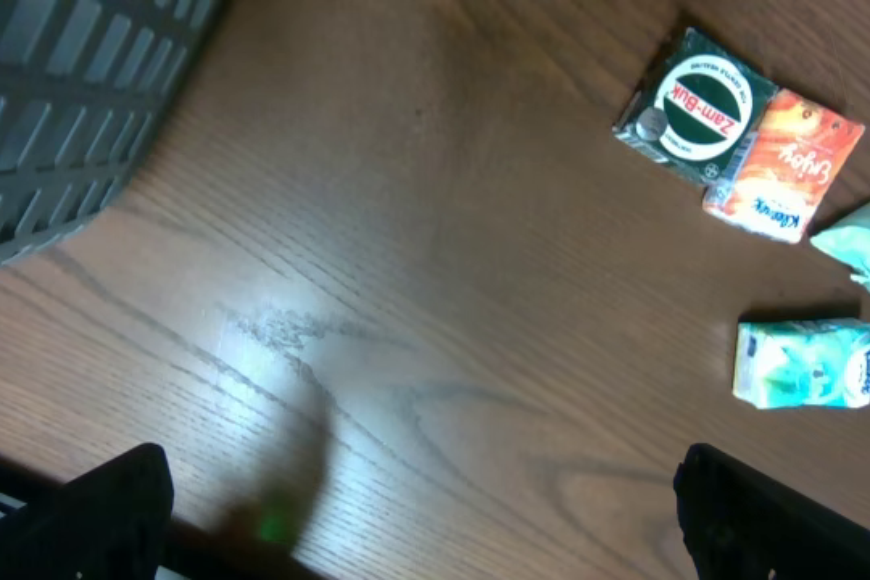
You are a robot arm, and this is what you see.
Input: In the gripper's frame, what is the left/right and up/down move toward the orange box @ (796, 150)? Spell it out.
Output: Right twenty-one centimetres, then up two centimetres.
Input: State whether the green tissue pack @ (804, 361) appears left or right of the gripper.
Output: Right.
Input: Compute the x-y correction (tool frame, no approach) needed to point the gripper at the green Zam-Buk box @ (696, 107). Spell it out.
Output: Right fifteen centimetres, then up four centimetres.
